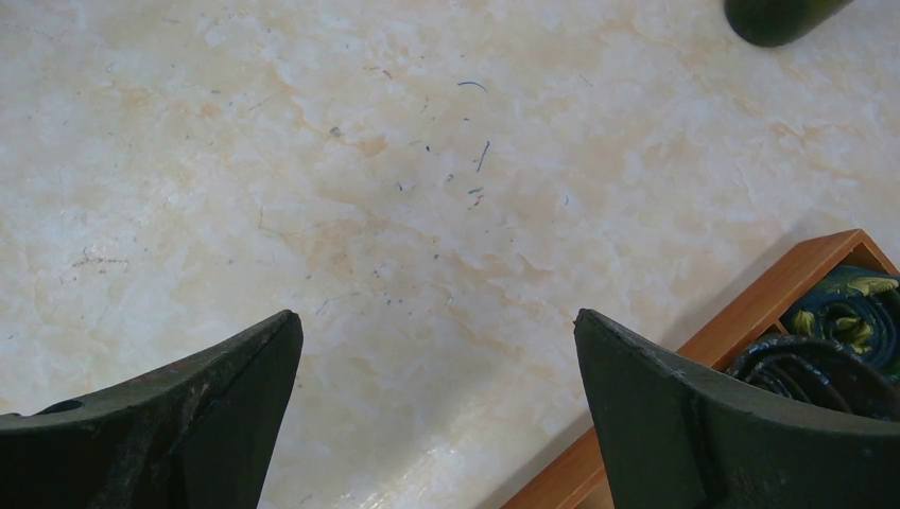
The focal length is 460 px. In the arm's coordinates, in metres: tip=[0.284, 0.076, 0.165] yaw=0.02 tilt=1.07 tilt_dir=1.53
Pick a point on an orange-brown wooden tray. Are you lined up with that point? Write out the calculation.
Orange-brown wooden tray: at (570, 487)
Where the gripper would land if lowered straight down: (414, 335)
Error right in the image ≈ 0.084 m
Error up in the image ≈ -0.084 m
Image right, in the arm's axes = (cos(yaw), sin(yaw)) = (cos(0.02), sin(0.02)) = (1.000, 0.020)
Image up, in the arm's axes = (-sin(yaw), cos(yaw)) = (-0.020, 1.000)
Move = error right × image right + error up × image up = 0.084 × (1.000, 0.020) + (-0.084) × (-0.020, 1.000) = (0.086, -0.082) m
Goal = tip + move = (0.284, 0.076) + (0.086, -0.082) = (0.370, -0.006) m
Length of the move = √(0.086² + (-0.082)²) = 0.119 m
Lined up (within 0.02 m)? 0.119 ≥ 0.02, so no
